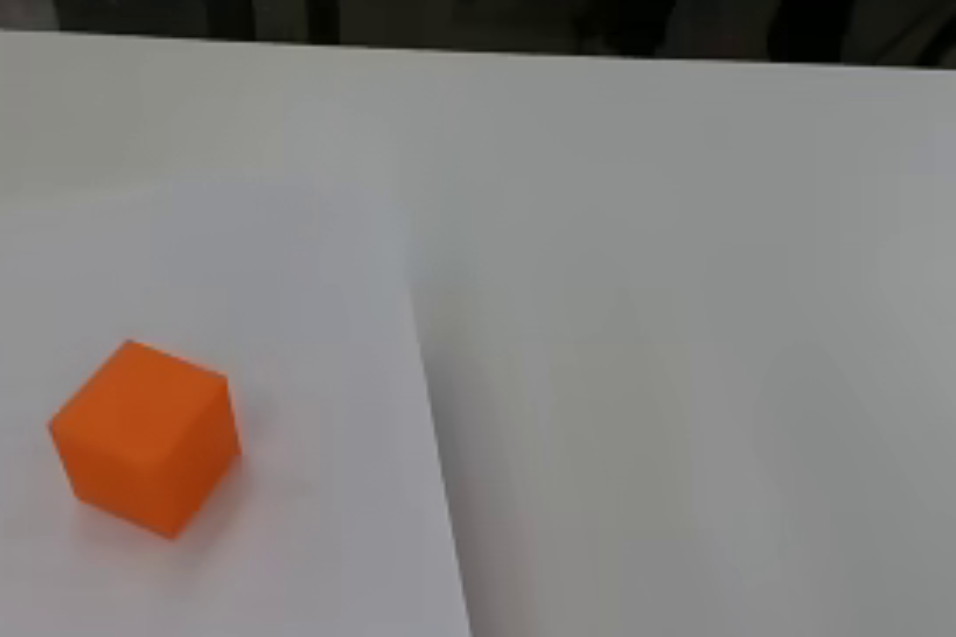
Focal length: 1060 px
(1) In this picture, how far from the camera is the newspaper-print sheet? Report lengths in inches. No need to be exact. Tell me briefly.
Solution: The camera can't see the newspaper-print sheet from here.
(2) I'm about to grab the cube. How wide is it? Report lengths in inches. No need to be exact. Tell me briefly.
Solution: 2 inches
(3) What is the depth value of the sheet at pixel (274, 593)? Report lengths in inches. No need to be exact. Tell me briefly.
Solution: About 13 inches.
